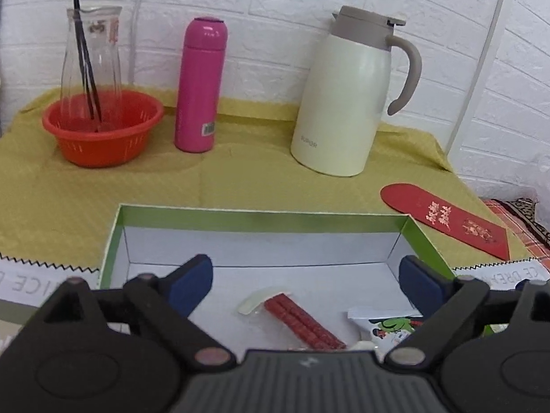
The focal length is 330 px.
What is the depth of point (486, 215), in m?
0.535
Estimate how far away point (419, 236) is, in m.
0.319
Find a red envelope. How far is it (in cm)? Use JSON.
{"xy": [448, 221], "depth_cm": 48.4}
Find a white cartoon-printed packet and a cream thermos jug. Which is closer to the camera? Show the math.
White cartoon-printed packet: at (390, 323), depth ≈ 25.8 cm
Cream thermos jug: at (346, 100), depth ≈ 48.1 cm
Compare the depths: 25.8 < 48.1
Closer to the camera: white cartoon-printed packet
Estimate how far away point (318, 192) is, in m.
0.483
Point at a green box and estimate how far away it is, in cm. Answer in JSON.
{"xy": [256, 214], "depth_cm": 28.2}
